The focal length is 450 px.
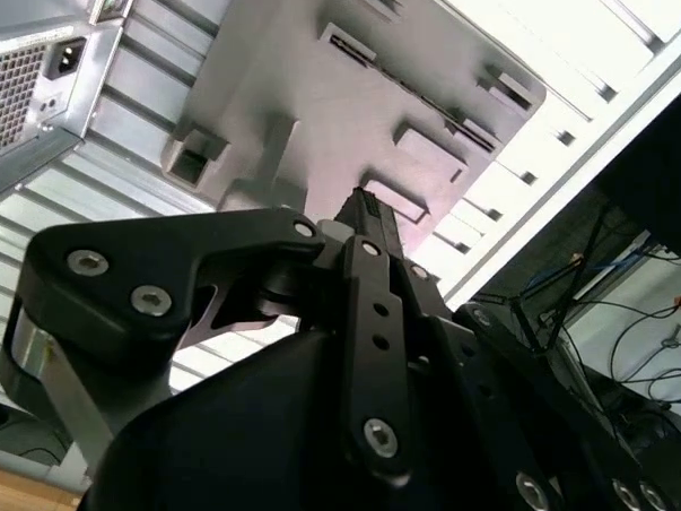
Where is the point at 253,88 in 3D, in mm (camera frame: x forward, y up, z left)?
(316, 119, 62)

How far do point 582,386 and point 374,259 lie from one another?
126.9cm

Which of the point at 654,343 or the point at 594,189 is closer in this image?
the point at 594,189

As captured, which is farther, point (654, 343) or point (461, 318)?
point (654, 343)

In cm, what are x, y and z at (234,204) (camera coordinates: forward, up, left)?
(21.0, 2.4, 5.0)

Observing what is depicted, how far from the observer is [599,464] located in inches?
3.26

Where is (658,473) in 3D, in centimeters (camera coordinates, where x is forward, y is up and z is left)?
(169.9, -81.8, -119.8)

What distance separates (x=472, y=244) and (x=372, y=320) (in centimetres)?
32.5

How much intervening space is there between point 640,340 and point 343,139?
1.472 metres

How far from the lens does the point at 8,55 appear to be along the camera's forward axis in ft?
0.712

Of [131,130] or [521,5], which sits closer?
[521,5]

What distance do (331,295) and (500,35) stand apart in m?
0.272

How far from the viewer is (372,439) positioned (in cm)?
6.4

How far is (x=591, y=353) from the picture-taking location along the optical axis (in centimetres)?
143.8

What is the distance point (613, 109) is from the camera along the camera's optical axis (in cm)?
32.8

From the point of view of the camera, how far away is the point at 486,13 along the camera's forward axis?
29.3 centimetres

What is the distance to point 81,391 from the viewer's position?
6.8 cm

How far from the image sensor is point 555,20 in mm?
295

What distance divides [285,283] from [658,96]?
0.346 meters

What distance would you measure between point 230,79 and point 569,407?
296 mm

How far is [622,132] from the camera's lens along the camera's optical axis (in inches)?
13.26

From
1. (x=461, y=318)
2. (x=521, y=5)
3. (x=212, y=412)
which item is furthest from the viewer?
(x=521, y=5)

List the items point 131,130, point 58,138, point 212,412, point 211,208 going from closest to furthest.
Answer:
1. point 212,412
2. point 58,138
3. point 131,130
4. point 211,208
